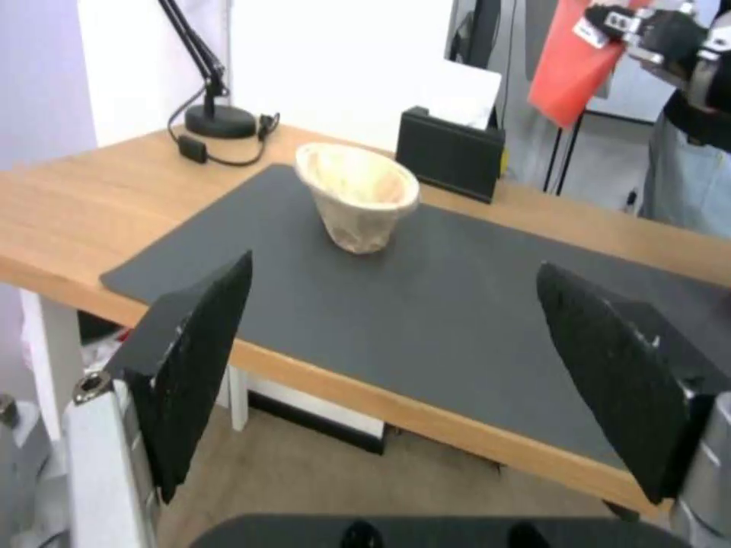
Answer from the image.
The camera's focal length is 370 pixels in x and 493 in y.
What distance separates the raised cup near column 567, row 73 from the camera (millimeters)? Estimated at 440 millimeters.
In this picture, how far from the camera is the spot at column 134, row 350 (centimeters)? I'd say 8.2 centimeters.
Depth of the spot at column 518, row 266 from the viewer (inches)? About 20.4 inches from the camera.
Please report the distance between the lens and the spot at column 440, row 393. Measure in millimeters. 306 millimeters or so.
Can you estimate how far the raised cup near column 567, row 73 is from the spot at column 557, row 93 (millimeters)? It's about 19 millimeters.
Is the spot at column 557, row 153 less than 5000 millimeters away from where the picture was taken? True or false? true
